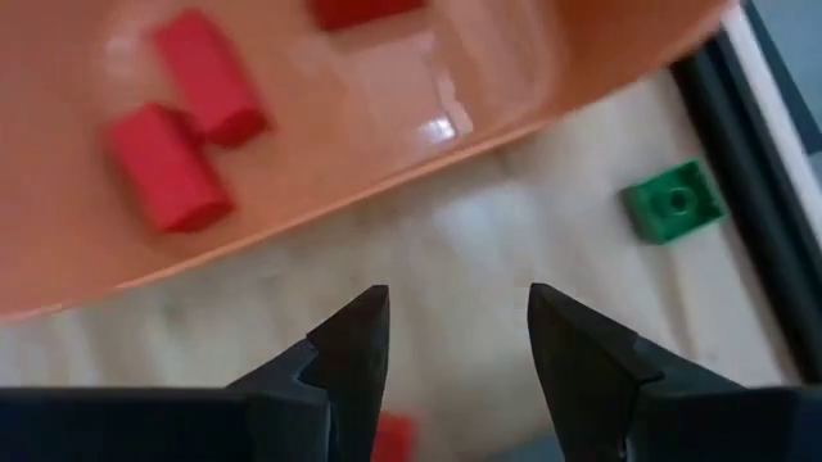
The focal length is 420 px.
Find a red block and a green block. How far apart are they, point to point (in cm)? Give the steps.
Red block: pixel (181, 194), depth ≈ 19.9 cm
Green block: pixel (674, 204), depth ≈ 20.4 cm
Difference in the image plane ≈ 24.2 cm
Depth difference = 20.4 - 19.9 = 0.5 cm
Total distance = sqrt(difference in the image plane^2 + depth difference^2) = sqrt(24.2^2 + 0.5^2) = 24.2 cm
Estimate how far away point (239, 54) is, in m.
0.229
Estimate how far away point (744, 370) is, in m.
0.207
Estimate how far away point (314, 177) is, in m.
0.223
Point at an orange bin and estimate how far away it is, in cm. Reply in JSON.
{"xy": [398, 94], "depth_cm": 22.2}
